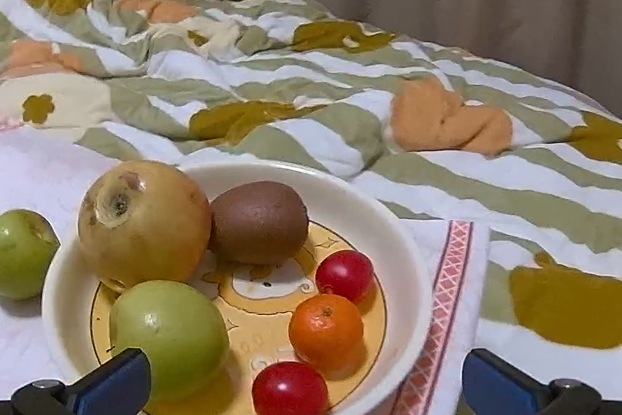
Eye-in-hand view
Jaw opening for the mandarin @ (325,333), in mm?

36

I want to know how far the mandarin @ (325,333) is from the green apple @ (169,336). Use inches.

2.8

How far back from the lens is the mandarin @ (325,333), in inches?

8.9

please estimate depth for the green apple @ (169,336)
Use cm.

19.6

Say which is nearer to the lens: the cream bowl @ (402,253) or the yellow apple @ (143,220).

yellow apple

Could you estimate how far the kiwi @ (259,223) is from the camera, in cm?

27.1

